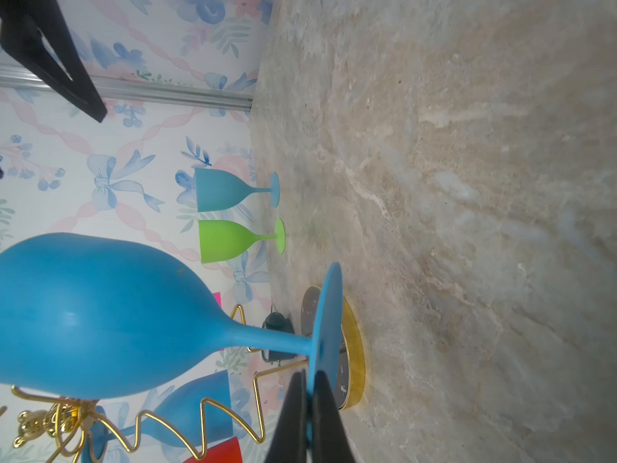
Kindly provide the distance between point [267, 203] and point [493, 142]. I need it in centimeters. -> About 56.8cm.
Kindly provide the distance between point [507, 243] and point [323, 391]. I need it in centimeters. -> About 14.1cm.
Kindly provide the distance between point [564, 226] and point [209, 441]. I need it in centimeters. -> About 40.0cm.
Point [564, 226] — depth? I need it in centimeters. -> About 13.0cm.
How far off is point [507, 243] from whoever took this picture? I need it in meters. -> About 0.153m.
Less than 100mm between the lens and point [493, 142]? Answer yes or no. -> No.
